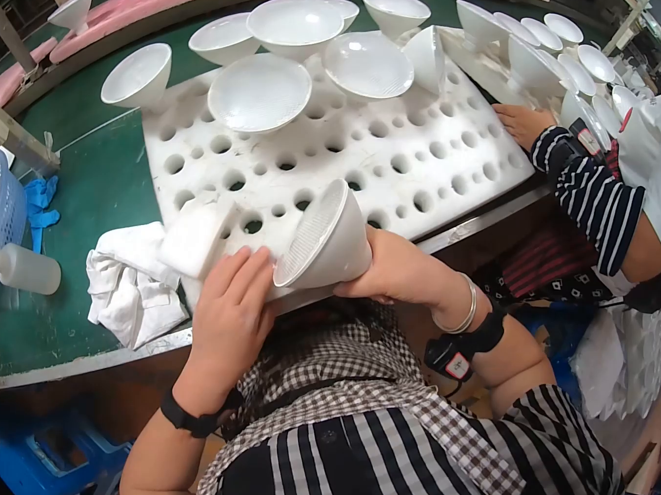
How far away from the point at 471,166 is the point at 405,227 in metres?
0.15

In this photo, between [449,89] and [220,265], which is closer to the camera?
[220,265]

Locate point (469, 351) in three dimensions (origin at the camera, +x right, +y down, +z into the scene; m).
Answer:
(0.157, 0.115, 0.295)

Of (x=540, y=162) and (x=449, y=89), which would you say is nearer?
(x=540, y=162)

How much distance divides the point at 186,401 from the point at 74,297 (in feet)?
0.83

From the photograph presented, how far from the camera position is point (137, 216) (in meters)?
0.36

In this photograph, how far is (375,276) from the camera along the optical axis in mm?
277

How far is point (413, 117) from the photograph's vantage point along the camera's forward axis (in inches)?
16.10

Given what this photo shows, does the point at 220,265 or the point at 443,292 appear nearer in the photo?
the point at 443,292

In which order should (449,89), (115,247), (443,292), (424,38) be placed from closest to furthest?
(443,292) < (115,247) < (424,38) < (449,89)

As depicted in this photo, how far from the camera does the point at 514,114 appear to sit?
1.264 ft

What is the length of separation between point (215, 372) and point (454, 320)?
0.24 metres

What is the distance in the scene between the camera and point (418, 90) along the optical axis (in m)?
0.42

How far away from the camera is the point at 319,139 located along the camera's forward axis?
383 millimetres

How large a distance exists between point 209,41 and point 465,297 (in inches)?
18.19

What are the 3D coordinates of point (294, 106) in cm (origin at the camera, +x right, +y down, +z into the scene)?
(-3.6, -14.9, 29.2)

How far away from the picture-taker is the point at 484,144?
0.41 m

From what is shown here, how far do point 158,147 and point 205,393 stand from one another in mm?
330

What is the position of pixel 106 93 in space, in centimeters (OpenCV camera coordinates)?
(-30.6, -21.6, 28.7)

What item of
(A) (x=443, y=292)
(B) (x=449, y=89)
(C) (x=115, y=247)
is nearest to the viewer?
(A) (x=443, y=292)

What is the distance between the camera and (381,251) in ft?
0.95

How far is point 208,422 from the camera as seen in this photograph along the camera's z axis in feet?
0.90

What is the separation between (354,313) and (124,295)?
0.38 meters
